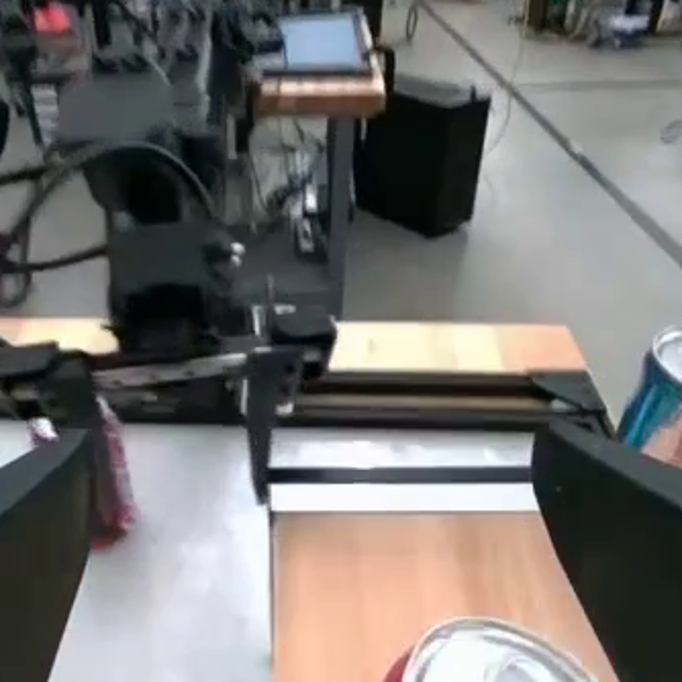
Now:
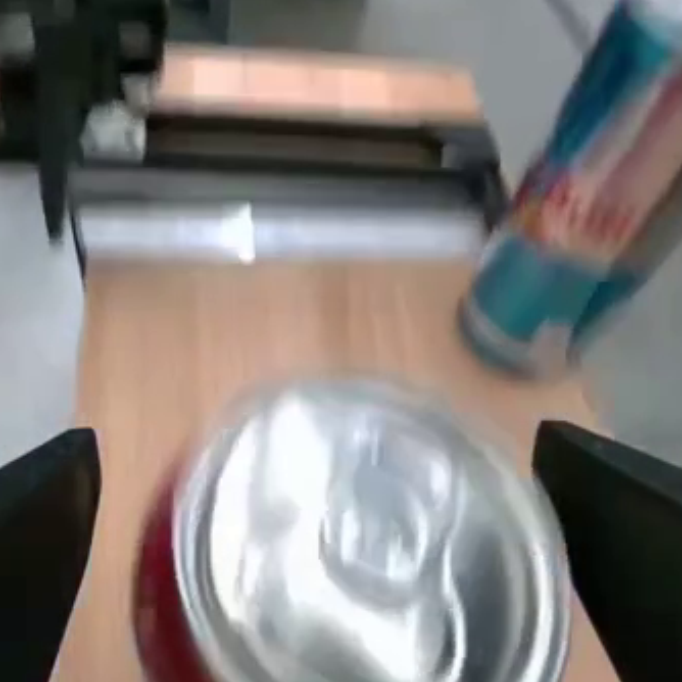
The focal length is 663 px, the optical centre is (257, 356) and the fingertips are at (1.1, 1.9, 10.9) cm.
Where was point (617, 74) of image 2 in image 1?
[658, 395]
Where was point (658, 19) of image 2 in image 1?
[672, 366]
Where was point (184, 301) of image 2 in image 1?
[350, 553]
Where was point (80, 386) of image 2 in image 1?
[272, 628]
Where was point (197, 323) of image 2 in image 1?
[360, 572]
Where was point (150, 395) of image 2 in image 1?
[331, 633]
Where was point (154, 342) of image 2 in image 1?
[329, 588]
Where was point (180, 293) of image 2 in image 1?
[346, 546]
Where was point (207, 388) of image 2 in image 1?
[372, 627]
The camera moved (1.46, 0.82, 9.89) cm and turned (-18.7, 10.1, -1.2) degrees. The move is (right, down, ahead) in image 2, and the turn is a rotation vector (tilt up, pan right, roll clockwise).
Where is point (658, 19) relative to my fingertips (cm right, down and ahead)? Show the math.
Same point in image 1: (672, 366)
Lens distortion: small
With the camera's turn undone = (672, 366) rotated by (18.7, -10.1, 1.2) degrees = (540, 159)
Disparity in y = 159 − 19 = 140 px
Pixels from centre = 159 − 356 = -197 px
Depth = (focal length × move down − pixels from centre × move ahead) ÷ disparity = (663 × 0.82 − (-197) × 9.89) ÷ 140 = (543.66 − (-1948.33)) ÷ 140 = 2491.99 ÷ 140 = 17.8 cm
Right of the camera ≈ 10.9 cm
Down from the camera ≈ -9.2 cm
From the fingertips = (right, down, depth) − fingertips = (10.9, -9.2, 17.8) − (1.1, 1.9, 10.9) = (9.8, -11.1, 6.9) cm
Between the fingers? no
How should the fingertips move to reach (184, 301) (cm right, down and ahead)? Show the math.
Same point in image 1: (350, 553)
Lens distortion: small
With the camera's turn undone = (350, 553) rotated by (18.7, -10.1, 1.2) degrees = (228, 330)
Disparity in x = 228 − 184 = 44 px
Pixels from centre = 228 − 257 = -29 px
Depth = (focal length × move right − pixels from centre × move ahead) ÷ disparity = (663 × 1.46 − (-29) × 9.89) ÷ 44 = (967.98 − (-286.81)) ÷ 44 = 1254.79 ÷ 44 = 28.5 cm
Right of the camera = (x − centre x) × depth ÷ focal length = (184 − 257) × 28.5 ÷ 663 = -3.1 cm
Down from the camera = (y − centre y) × depth ÷ focal length = (301 − 356) × 28.5 ÷ 663 = -2.4 cm
From the fingertips = (right, down, depth) − fingertips = (-3.1, -2.4, 28.5) − (1.1, 1.9, 10.9) = (-4.2, -4.3, 17.6) cm
Between the fingers? no
